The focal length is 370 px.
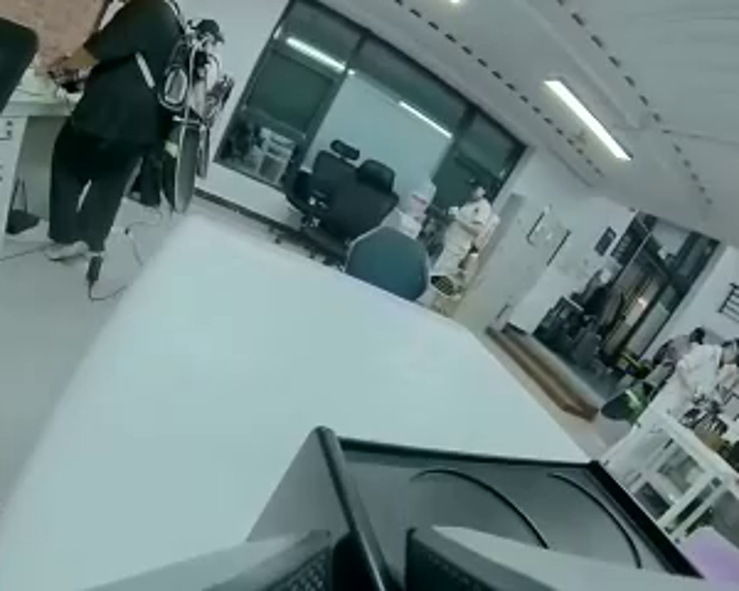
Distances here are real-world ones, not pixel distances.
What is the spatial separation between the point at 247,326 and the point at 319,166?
4.058 metres

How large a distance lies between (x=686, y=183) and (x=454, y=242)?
9.017 feet

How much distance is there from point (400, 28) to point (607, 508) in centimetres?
506.6

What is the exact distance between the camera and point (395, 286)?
76.24 inches

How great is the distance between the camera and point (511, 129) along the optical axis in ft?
15.947

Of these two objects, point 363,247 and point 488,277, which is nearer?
point 363,247

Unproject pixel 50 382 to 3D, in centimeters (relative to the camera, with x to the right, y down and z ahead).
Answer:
(-114.7, 27.7, 107.3)

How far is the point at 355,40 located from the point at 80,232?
3.930 m

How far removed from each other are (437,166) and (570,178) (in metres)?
2.015

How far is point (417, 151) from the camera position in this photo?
471.5 cm

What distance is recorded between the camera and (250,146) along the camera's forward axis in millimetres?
4245

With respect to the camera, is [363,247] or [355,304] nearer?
[355,304]

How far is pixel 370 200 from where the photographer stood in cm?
317.1

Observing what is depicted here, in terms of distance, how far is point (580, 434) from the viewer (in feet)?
11.130

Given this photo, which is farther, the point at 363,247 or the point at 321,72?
the point at 321,72

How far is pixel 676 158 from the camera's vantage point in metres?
3.188

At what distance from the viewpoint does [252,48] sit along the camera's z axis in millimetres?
3771

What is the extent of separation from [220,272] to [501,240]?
4883 mm

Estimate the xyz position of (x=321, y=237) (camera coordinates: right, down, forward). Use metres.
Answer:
(-0.386, -0.472, 3.014)

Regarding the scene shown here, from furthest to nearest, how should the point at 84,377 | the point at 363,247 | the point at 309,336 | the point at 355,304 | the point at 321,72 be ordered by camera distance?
the point at 321,72 → the point at 363,247 → the point at 355,304 → the point at 309,336 → the point at 84,377

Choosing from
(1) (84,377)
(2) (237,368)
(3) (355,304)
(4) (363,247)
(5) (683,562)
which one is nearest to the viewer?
(5) (683,562)

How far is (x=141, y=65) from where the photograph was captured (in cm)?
134.6

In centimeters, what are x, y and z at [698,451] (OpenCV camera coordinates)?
(215.1, 94.4, 180.5)
